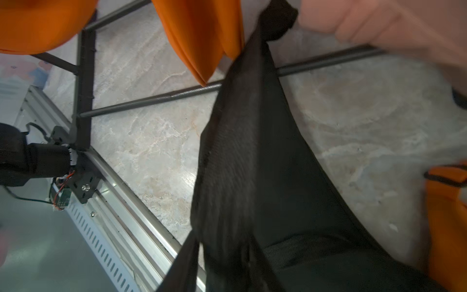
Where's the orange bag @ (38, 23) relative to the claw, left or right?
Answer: left
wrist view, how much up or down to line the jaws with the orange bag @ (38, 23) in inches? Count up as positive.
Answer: +4.9
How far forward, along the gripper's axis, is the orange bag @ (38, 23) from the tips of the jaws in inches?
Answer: 7.1
